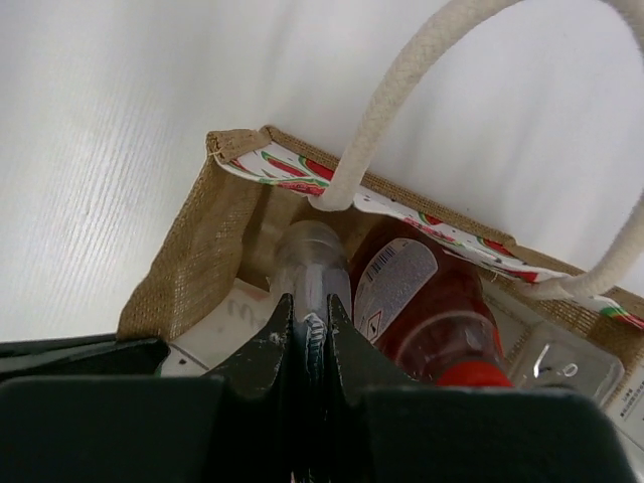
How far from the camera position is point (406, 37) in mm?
283

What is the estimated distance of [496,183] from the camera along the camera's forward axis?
30.6 cm

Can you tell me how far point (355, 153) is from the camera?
4.98 inches

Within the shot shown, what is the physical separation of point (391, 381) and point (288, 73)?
262 mm

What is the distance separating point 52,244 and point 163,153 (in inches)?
4.58

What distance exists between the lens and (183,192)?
0.303 meters

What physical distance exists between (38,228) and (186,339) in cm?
18.9

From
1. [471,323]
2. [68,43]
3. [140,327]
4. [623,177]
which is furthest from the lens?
[623,177]

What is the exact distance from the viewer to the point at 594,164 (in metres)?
0.308

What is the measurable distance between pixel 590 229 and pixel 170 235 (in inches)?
12.68

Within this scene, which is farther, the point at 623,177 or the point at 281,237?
the point at 623,177

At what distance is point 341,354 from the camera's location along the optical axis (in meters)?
0.088

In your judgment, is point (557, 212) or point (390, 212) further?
point (557, 212)

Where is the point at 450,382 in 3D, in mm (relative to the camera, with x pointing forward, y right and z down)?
(136, 45, 48)

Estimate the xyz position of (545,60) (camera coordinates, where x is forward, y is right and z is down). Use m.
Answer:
(0.291, 0.167, -0.137)

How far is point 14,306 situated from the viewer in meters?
0.321

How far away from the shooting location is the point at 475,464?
0.030 metres
